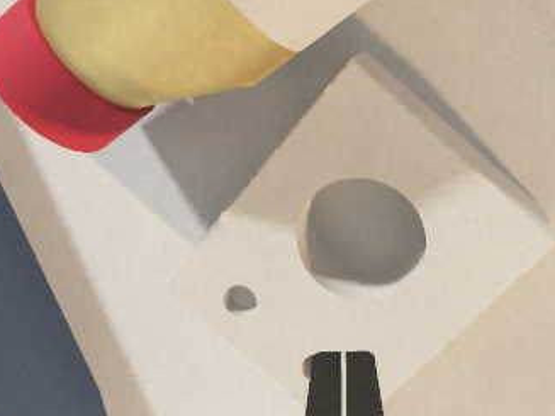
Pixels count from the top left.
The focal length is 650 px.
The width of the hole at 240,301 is 7 millimeters.
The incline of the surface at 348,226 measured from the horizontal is 0 deg.
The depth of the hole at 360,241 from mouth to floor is 14 millimeters.
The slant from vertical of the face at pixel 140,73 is 46 deg.
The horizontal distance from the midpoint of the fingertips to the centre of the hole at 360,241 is 13 millimeters.
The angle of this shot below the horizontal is 67 deg.
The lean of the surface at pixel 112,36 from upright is 62 deg.
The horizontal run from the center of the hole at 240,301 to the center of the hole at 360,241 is 30 millimeters.
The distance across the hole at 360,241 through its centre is 26 millimeters.
